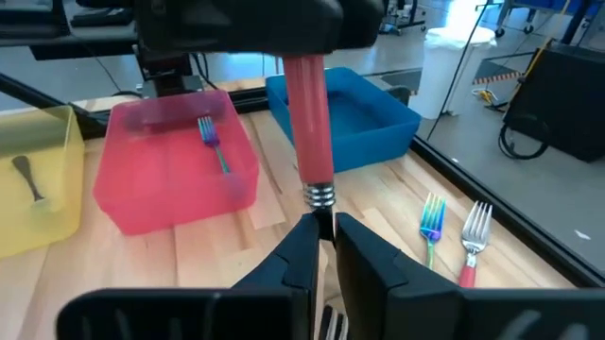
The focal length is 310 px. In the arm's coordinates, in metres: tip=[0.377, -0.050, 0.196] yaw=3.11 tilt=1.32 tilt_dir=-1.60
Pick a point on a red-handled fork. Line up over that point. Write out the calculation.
Red-handled fork: pixel (309, 112)
Spot straight below the gripper: (329, 223)
Gap right in the image: about -0.007 m
Gap up in the image: about 0.012 m
Image right, in the arm's axes = (cos(yaw), sin(yaw)) = (cos(3.11), sin(3.11)) = (-1.000, 0.032)
Image up, in the arm's axes = (-sin(yaw), cos(yaw)) = (-0.032, -1.000)
Move = gap right * image right + gap up * image up = -0.007 * (-1.000, 0.032) + 0.012 * (-0.032, -1.000) = (0.007, -0.012) m
New position = tip + move = (0.377, -0.050) + (0.007, -0.012) = (0.384, -0.062) m
Length of the move = sqrt(0.007^2 + (-0.012)^2) = 0.014 m
Lined up before moving (within 0.02 m)? 0.014 < 0.02, so yes
